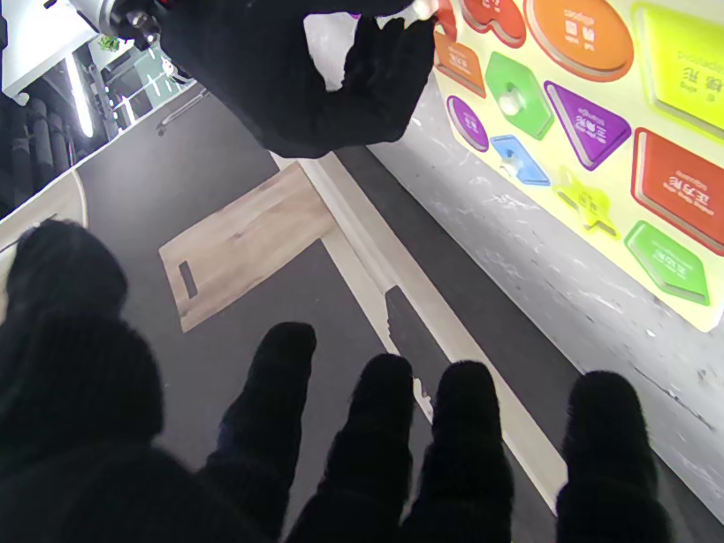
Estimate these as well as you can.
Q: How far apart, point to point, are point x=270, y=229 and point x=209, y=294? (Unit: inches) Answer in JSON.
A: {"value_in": 6.0}
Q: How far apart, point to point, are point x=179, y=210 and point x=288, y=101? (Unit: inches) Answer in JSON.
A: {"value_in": 29.9}
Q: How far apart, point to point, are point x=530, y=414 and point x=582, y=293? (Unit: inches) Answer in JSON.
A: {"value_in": 9.0}
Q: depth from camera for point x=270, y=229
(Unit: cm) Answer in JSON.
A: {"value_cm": 81.1}
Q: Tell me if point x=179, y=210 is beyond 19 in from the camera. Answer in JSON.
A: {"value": true}
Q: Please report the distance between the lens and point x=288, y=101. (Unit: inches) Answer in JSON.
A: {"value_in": 9.2}
